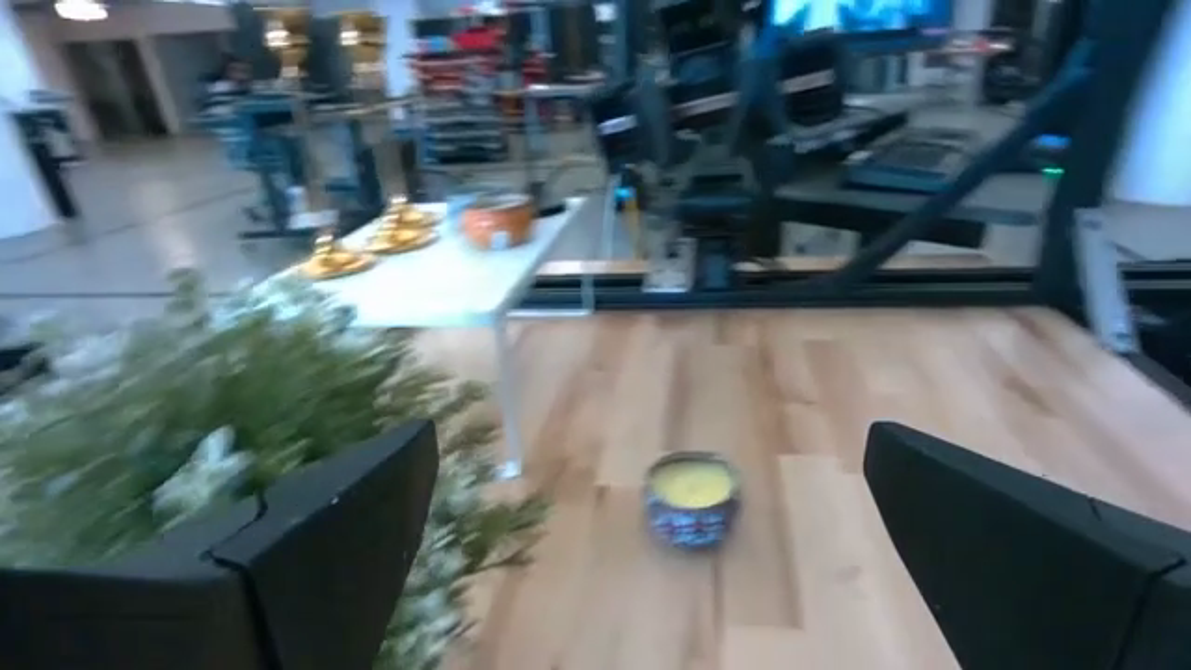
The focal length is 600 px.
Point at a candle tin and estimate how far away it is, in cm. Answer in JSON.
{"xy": [689, 527], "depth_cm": 39.1}
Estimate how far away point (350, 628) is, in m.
0.078
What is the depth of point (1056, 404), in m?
0.492
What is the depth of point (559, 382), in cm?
60.2
